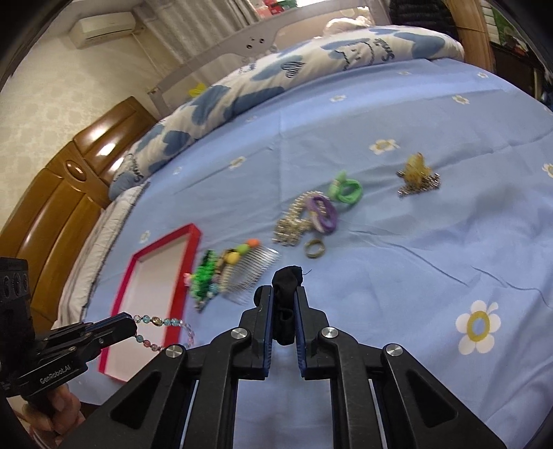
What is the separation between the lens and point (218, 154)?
587 millimetres

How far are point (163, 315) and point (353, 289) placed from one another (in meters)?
0.276

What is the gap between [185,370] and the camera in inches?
2.44

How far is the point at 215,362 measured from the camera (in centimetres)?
6.3

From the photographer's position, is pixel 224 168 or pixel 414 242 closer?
pixel 414 242

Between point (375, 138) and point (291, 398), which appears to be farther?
point (375, 138)

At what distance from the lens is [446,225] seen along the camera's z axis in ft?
0.580

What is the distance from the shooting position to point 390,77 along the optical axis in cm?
48.7

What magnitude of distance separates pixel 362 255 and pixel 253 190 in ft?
0.782

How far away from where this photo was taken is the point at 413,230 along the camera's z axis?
19.5cm

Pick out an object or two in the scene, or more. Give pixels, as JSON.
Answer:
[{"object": "pastel glass-bead bracelet", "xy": [162, 328]}]

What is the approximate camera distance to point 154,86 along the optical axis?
1198 mm

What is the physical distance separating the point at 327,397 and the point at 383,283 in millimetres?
114

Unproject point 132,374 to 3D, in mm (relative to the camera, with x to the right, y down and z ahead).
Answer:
(-236, 218, 221)

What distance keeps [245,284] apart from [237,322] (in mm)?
46

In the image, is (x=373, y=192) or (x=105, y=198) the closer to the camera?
(x=373, y=192)

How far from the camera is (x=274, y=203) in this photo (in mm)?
327

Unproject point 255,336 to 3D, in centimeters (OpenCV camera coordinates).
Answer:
(-1.1, 4.0, 7.9)
